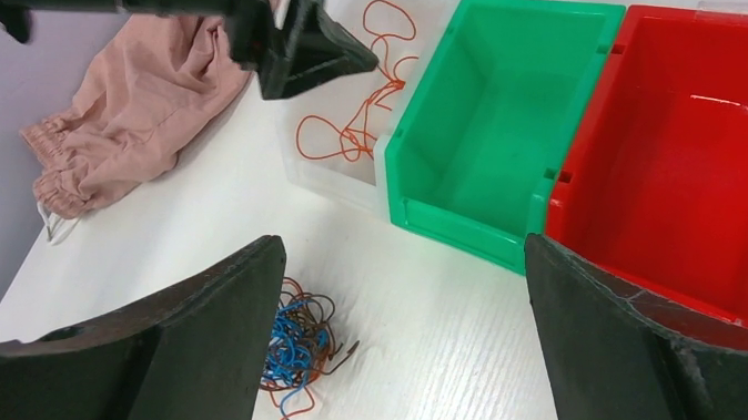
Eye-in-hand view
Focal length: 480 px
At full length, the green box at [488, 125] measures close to 18.0 centimeters.
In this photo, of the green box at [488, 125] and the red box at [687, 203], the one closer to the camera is the red box.
